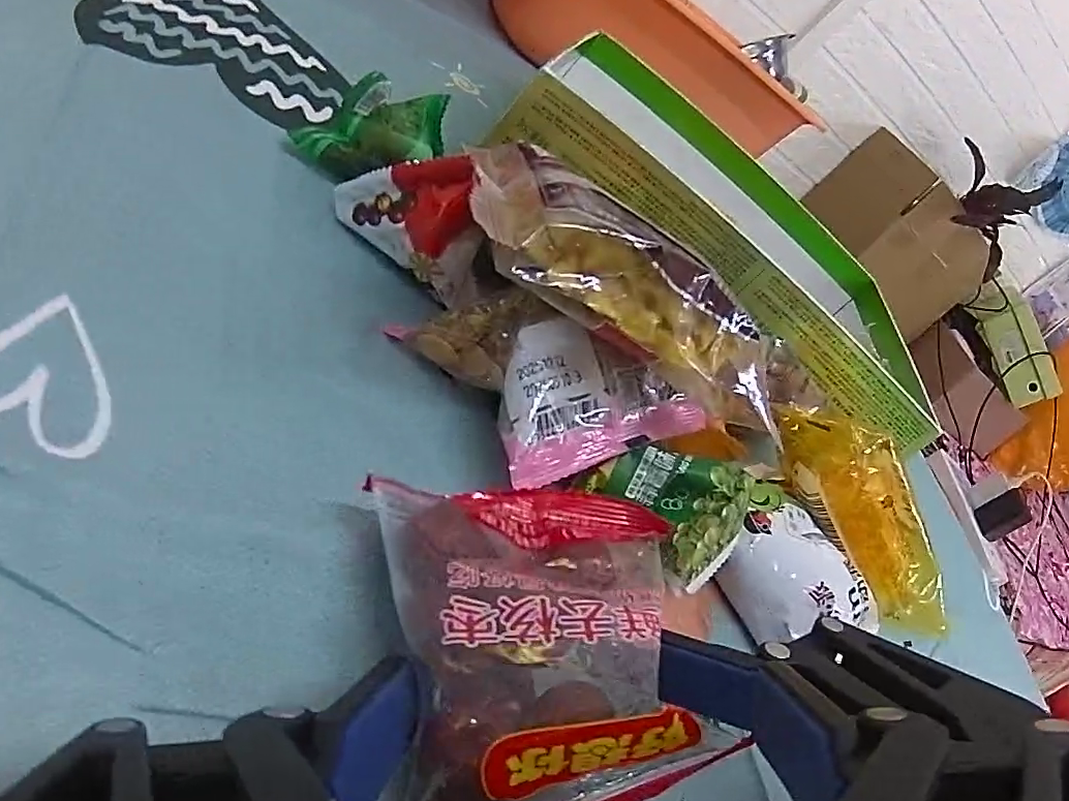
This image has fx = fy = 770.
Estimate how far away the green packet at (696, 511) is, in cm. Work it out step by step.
Real span: about 4.6 cm
Edges: (634, 448), (732, 548)
Span in the image = sqrt((732 - 634)^2 + (548 - 448)^2) = 140 px
Distance = focal length * real span / span in the image = 770 * 4.6 / 140 = 25.3 cm
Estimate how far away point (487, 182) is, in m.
0.205
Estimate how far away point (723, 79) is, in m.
0.562
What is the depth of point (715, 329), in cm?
21.9
